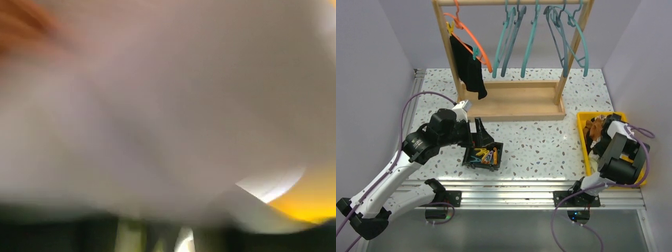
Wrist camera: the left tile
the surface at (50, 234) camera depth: 0.059 m.
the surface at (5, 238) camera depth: 0.044 m.
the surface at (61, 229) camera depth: 0.065 m.
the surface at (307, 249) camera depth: 0.042 m.
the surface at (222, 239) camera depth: 0.078 m.
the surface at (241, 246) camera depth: 0.061 m.
